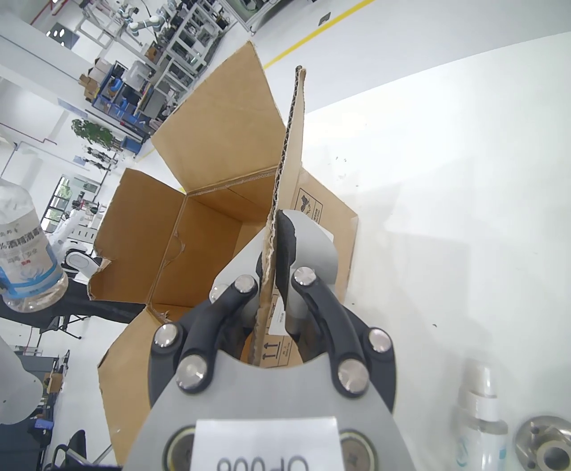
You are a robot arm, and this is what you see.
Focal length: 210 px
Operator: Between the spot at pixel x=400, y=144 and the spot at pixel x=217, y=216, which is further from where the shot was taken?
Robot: spot at pixel x=217, y=216
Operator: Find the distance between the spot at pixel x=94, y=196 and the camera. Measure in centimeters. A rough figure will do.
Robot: 609
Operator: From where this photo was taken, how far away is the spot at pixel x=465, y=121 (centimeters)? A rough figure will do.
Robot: 27
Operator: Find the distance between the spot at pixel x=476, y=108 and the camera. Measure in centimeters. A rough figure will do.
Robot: 27
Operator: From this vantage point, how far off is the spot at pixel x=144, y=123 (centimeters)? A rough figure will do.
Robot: 512
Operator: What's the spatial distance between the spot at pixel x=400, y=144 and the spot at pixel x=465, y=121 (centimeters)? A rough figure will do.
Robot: 9
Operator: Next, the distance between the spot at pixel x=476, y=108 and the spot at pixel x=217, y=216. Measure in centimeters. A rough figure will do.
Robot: 44
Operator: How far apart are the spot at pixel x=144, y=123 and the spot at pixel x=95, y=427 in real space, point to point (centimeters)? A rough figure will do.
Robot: 575
